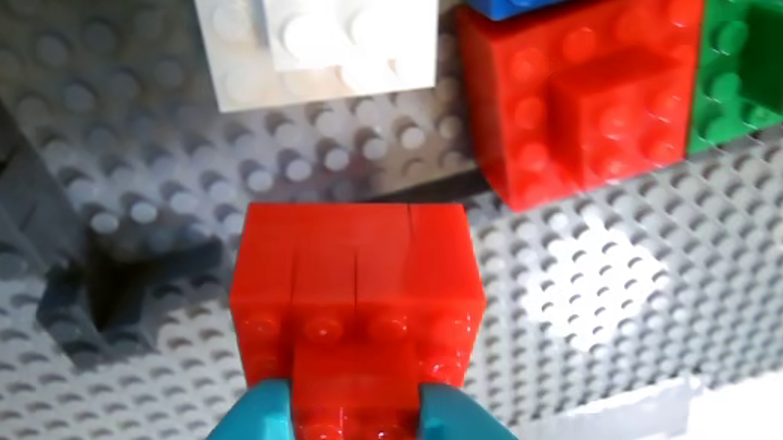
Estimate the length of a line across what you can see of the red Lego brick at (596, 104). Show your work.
True span ≈ 2.4 cm
Edges: (580, 1), (609, 179)
Span in pixels = √((609 - 580)² + (179 - 1)²) = 180 px
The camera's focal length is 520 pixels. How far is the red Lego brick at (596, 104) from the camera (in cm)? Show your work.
Depth = focal length × true span / span in pixels = 520 × 2.4 / 180 = 6.9 cm
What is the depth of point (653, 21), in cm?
7.0
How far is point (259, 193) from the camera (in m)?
0.10
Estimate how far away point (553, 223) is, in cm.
11.1
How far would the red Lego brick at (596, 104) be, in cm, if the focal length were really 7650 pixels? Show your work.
Depth = focal length × true span / span in pixels = 7650 × 2.4 / 180 = 102.0 cm
